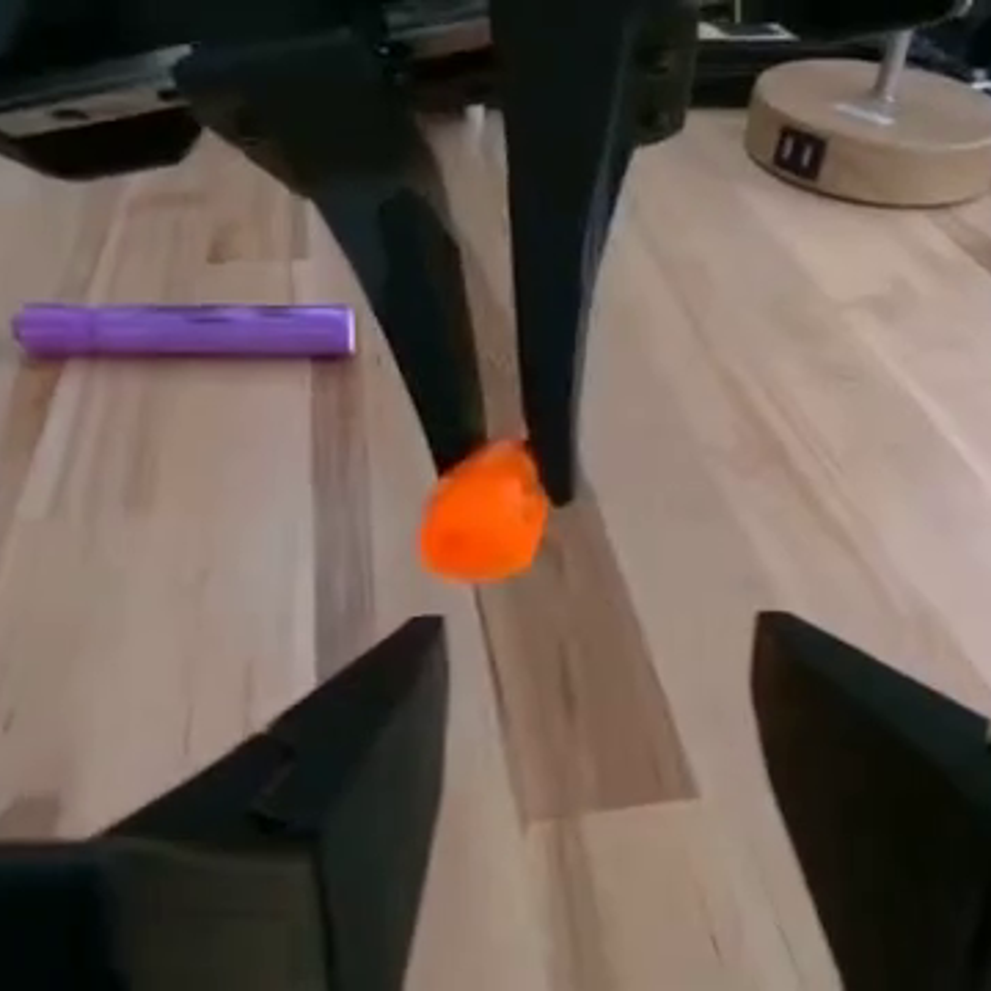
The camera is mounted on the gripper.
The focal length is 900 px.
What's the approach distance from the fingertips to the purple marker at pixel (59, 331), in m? The purple marker at pixel (59, 331): 0.223 m.
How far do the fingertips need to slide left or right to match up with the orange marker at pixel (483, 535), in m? 0.016 m to the left, more or less.
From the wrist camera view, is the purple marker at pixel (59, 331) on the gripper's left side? yes
